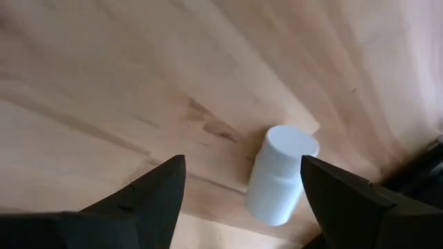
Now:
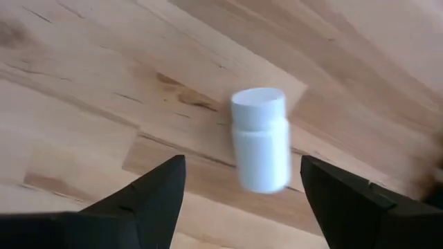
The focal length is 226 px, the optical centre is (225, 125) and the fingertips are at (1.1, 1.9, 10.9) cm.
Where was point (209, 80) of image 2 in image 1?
[240, 113]
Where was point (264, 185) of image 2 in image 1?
[267, 220]
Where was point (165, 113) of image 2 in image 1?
[184, 141]
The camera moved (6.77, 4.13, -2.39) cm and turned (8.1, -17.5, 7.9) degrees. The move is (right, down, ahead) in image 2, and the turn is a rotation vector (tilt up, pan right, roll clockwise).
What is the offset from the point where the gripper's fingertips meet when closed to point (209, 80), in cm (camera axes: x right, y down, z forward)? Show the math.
Same point in image 1: (240, 113)
Lens distortion: small
Without the rotation = (240, 113) rotated by (-8.1, 17.5, -7.9) degrees = (313, 138)
Shift in x = 313 − 209 = 104 px
Pixels from centre = 313 − 225 = 88 px
Depth = (focal length × move right − pixels from centre × move ahead) / shift = (226 × 6.77 − 88 × (-2.39)) / 104 = (1530.02 − (-210.32)) / 104 = 1740.34 / 104 = 16.7 cm
Right of the camera = (x − centre x) × depth / focal length = (209 − 225) × 16.7 / 226 = -1.2 cm
Down from the camera = (y − centre y) × depth / focal length = (80 − 125) × 16.7 / 226 = -3.3 cm
From the fingertips = (right, down, depth) − fingertips = (-1.2, -3.3, 16.7) − (1.1, 1.9, 10.9) = (-2.3, -5.2, 5.8) cm
Between the fingers? no
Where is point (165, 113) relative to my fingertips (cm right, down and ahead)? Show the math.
Same point in image 1: (184, 141)
Lens distortion: small
Without the rotation = (184, 141) rotated by (-8.1, 17.5, -7.9) degrees = (258, 174)
Shift in x = 258 − 165 = 93 px
Pixels from centre = 258 − 225 = 33 px
Depth = (focal length × move right − pixels from centre × move ahead) / shift = (226 × 6.77 − 33 × (-2.39)) / 93 = (1530.02 − (-78.87)) / 93 = 1608.89 / 93 = 17.3 cm
Right of the camera = (x − centre x) × depth / focal length = (165 − 225) × 17.3 / 226 = -4.6 cm
Down from the camera = (y − centre y) × depth / focal length = (113 − 125) × 17.3 / 226 = -0.9 cm
From the fingertips = (right, down, depth) − fingertips = (-4.6, -0.9, 17.3) − (1.1, 1.9, 10.9) = (-5.7, -2.8, 6.4) cm
Between the fingers? no
